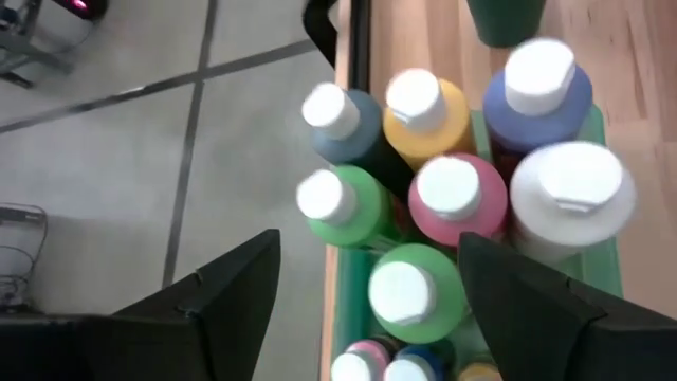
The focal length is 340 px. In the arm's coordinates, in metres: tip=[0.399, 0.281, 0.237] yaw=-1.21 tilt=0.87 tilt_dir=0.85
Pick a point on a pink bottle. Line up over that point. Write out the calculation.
Pink bottle: pixel (457, 191)
Where the gripper would land: (417, 273)
Error right in the picture ≈ 0.021 m
Error up in the picture ≈ 0.034 m
Picture right, in the arm's axes = (cos(yaw), sin(yaw)) = (cos(-1.21), sin(-1.21)) = (0.353, -0.936)
Picture up, in the arm's axes = (-sin(yaw), cos(yaw)) = (0.936, 0.353)
Move = error right * picture right + error up * picture up = 0.021 * (0.353, -0.936) + 0.034 * (0.936, 0.353) = (0.039, -0.008) m
Goal = tip + move = (0.399, 0.281) + (0.039, -0.008) = (0.438, 0.273) m
Length of the move = sqrt(0.039^2 + (-0.008)^2) = 0.040 m
Already lined up (within 0.02 m)? 0.040 >= 0.02, so no
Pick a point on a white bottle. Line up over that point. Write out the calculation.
White bottle: pixel (572, 184)
Where the gripper would land: (417, 273)
Error right in the picture ≈ 0.063 m
Error up in the picture ≈ 0.029 m
Picture right, in the arm's axes = (cos(yaw), sin(yaw)) = (cos(-1.21), sin(-1.21)) = (0.353, -0.936)
Picture up, in the arm's axes = (-sin(yaw), cos(yaw)) = (0.936, 0.353)
Move = error right * picture right + error up * picture up = 0.063 * (0.353, -0.936) + 0.029 * (0.936, 0.353) = (0.049, -0.049) m
Goal = tip + move = (0.399, 0.281) + (0.049, -0.049) = (0.448, 0.232) m
Length of the move = sqrt(0.049^2 + (-0.049)^2) = 0.069 m
Already lined up (within 0.02 m)? 0.069 >= 0.02, so no
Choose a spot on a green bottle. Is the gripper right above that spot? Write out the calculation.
Green bottle: pixel (358, 217)
Where the gripper would land: (417, 273)
Error right in the picture ≈ -0.037 m
Error up in the picture ≈ 0.038 m
Picture right, in the arm's axes = (cos(yaw), sin(yaw)) = (cos(-1.21), sin(-1.21)) = (0.353, -0.936)
Picture up, in the arm's axes = (-sin(yaw), cos(yaw)) = (0.936, 0.353)
Move = error right * picture right + error up * picture up = -0.037 * (0.353, -0.936) + 0.038 * (0.936, 0.353) = (0.023, 0.048) m
Goal = tip + move = (0.399, 0.281) + (0.023, 0.048) = (0.422, 0.329) m
Length of the move = sqrt(0.023^2 + 0.048^2) = 0.053 m
Lined up (within 0.02 m)? 0.053 >= 0.02, so no
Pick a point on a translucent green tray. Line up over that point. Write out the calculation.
Translucent green tray: pixel (590, 268)
Where the gripper would land: (417, 273)
Error right in the picture ≈ 0.081 m
Error up in the picture ≈ 0.021 m
Picture right, in the arm's axes = (cos(yaw), sin(yaw)) = (cos(-1.21), sin(-1.21)) = (0.353, -0.936)
Picture up, in the arm's axes = (-sin(yaw), cos(yaw)) = (0.936, 0.353)
Move = error right * picture right + error up * picture up = 0.081 * (0.353, -0.936) + 0.021 * (0.936, 0.353) = (0.048, -0.068) m
Goal = tip + move = (0.399, 0.281) + (0.048, -0.068) = (0.447, 0.213) m
Length of the move = sqrt(0.048^2 + (-0.068)^2) = 0.083 m
Already lined up (within 0.02 m)? 0.083 >= 0.02, so no
